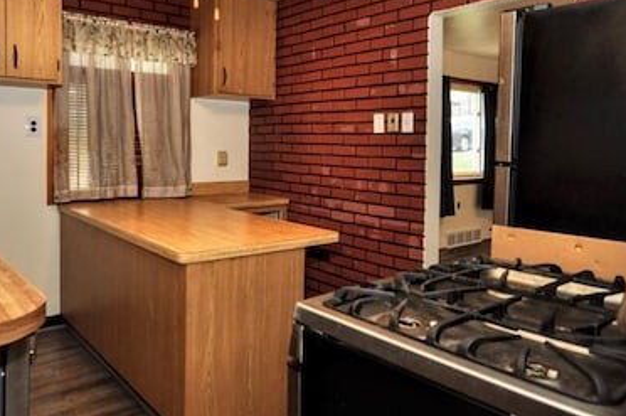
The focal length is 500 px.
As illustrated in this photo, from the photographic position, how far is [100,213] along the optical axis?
2.76m

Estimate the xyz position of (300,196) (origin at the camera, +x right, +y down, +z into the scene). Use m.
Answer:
(-0.11, -0.10, 3.75)

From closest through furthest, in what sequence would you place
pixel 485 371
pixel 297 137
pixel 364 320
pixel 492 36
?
pixel 485 371, pixel 364 320, pixel 297 137, pixel 492 36

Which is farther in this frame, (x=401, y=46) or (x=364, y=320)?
(x=401, y=46)

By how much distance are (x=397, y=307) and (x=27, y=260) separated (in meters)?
2.79

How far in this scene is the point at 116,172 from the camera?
331 centimetres

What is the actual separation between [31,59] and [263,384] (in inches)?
84.7

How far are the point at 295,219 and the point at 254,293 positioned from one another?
5.59ft

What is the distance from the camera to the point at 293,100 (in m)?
3.73

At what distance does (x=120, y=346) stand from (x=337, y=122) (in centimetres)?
194

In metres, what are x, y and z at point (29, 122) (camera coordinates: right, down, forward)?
(-1.82, -0.55, 2.95)

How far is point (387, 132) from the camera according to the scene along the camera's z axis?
3076 mm

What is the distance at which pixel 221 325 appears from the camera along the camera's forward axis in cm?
204

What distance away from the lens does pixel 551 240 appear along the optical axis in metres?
1.59

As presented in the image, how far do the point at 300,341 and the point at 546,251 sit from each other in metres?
0.84

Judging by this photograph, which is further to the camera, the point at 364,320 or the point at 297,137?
the point at 297,137

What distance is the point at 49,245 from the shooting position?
3135 mm

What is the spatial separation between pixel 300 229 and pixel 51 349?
1791mm

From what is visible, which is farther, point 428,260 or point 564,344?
point 428,260

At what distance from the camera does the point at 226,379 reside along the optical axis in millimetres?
2099

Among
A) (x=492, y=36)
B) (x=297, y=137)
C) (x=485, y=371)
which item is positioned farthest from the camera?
(x=492, y=36)

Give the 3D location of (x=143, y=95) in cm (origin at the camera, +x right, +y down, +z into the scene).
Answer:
(-121, -81, 337)

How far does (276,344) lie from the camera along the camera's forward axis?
2231mm
